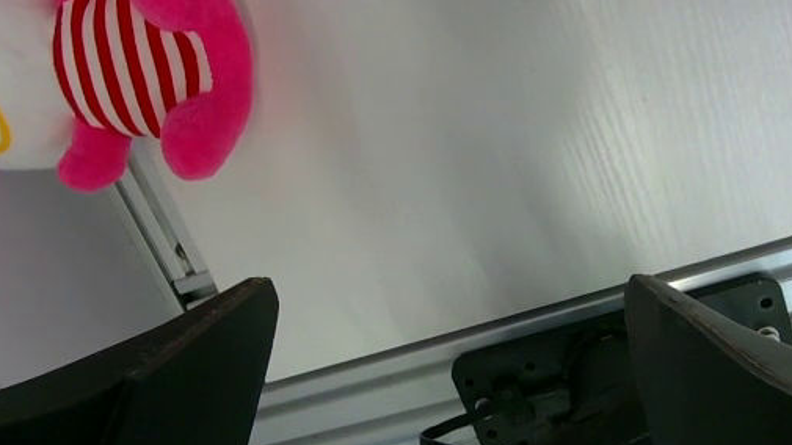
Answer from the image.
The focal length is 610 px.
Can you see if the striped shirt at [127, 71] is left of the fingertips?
yes

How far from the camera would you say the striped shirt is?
The striped shirt appears at a camera distance of 0.296 m.

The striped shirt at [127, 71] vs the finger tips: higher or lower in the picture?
The striped shirt at [127, 71] is higher in the picture.

